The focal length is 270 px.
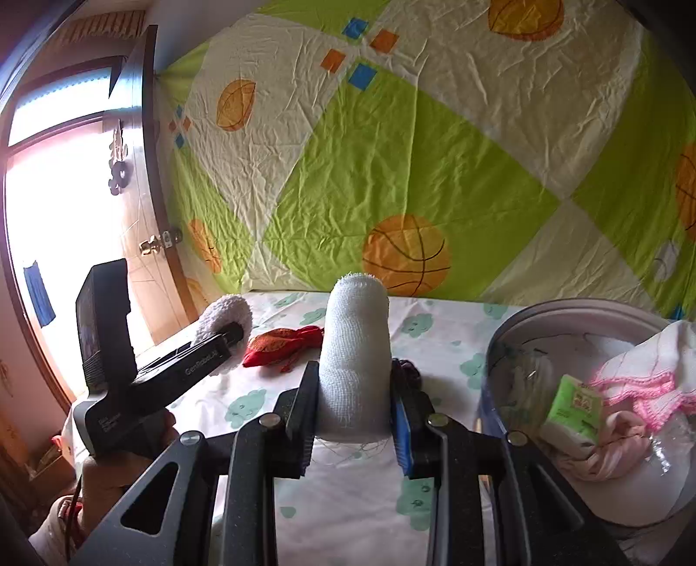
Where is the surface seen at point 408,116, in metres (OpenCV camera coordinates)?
(0.078, -0.251, 0.297)

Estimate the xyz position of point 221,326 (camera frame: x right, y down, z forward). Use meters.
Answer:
(-0.120, 0.025, 0.225)

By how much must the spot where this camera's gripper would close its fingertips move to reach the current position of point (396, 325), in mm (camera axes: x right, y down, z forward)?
(66, 2, 264)

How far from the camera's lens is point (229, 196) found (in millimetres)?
530

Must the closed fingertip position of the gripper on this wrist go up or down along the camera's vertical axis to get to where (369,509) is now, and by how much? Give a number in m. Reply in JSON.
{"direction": "down", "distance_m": 0.116}

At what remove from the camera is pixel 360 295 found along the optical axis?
124 millimetres

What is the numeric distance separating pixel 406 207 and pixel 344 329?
30.1 centimetres

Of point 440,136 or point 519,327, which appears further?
point 440,136

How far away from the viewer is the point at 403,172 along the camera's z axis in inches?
13.39

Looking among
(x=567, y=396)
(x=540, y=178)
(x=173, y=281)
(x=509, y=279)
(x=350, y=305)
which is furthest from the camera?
(x=173, y=281)

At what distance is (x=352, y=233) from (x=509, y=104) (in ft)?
1.039

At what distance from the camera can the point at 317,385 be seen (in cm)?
10.5

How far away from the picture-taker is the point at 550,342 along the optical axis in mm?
248

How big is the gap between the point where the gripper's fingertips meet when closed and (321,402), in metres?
0.034

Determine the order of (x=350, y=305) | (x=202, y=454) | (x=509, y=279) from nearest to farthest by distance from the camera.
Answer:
(x=202, y=454)
(x=350, y=305)
(x=509, y=279)

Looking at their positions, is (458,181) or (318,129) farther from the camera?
(318,129)

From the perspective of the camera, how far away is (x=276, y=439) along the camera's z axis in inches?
2.92

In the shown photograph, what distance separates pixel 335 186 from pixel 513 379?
36.5 cm

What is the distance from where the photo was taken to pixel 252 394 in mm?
299

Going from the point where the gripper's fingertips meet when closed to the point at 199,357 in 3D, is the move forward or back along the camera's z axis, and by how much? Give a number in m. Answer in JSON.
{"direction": "forward", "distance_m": 0.022}

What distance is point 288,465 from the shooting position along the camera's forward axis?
0.067 m

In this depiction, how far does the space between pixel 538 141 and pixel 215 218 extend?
681mm

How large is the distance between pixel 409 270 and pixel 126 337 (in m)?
0.386

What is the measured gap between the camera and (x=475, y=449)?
64 millimetres

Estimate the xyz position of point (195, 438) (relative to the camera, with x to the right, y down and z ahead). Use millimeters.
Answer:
(-50, 44, 66)

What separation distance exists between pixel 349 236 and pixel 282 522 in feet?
1.322
